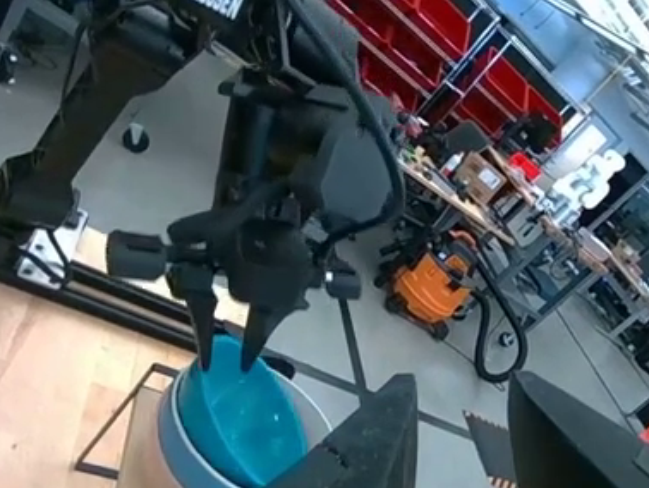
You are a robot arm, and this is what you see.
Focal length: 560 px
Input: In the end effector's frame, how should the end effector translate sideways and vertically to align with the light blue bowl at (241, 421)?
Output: left 16 centimeters / down 23 centimeters
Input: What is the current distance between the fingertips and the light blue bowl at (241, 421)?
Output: 45 centimeters
